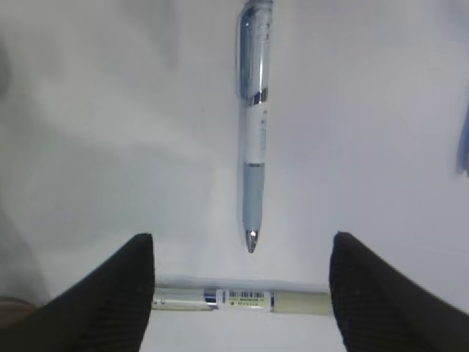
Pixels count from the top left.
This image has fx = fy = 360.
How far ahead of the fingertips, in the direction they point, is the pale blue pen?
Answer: about 3.7 in
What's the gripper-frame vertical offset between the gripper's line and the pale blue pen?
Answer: 3.0 in up
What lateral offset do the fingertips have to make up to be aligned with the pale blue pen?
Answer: 0.3 in to the right
